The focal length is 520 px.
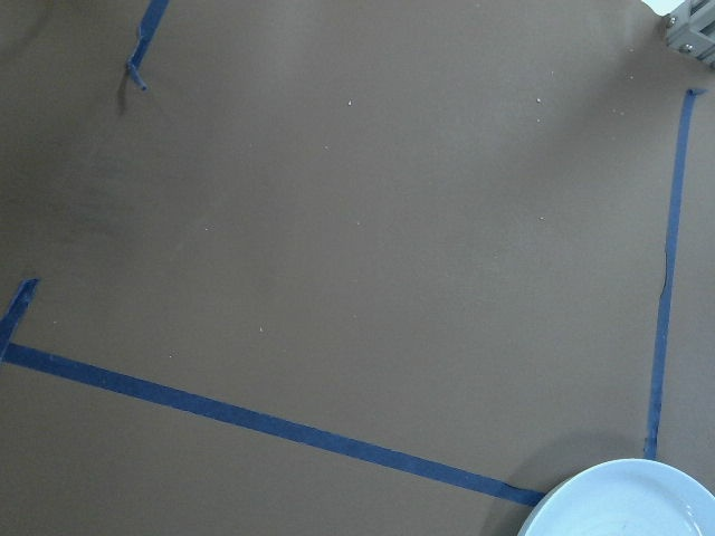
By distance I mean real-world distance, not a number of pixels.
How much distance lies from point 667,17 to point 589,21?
0.081 meters

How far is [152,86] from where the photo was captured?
1.038ft

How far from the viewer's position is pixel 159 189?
11.99 inches

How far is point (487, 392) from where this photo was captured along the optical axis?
332 mm

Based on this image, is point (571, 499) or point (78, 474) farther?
point (571, 499)

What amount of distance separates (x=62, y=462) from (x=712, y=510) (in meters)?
0.401

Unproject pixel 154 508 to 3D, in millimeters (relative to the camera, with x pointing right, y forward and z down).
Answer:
(-106, 271, 124)

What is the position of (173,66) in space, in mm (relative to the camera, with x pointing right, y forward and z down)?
(-114, 322, -127)

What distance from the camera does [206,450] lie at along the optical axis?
28.3 centimetres

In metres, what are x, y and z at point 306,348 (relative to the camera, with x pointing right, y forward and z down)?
(-0.030, 0.308, 0.046)

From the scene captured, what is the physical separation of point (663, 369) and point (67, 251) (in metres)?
0.396

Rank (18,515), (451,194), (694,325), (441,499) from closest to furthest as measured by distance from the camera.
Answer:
1. (18,515)
2. (441,499)
3. (451,194)
4. (694,325)

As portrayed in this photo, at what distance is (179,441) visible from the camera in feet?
0.919

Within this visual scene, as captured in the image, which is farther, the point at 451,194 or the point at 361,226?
the point at 451,194

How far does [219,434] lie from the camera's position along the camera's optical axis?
286mm

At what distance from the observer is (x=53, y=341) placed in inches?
10.80

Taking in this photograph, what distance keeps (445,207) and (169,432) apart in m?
0.219

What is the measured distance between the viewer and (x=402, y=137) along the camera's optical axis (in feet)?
1.159

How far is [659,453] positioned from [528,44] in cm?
31.3

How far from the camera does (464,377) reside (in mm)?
330

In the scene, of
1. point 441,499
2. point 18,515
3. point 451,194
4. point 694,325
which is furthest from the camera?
point 694,325

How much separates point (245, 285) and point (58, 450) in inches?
5.01
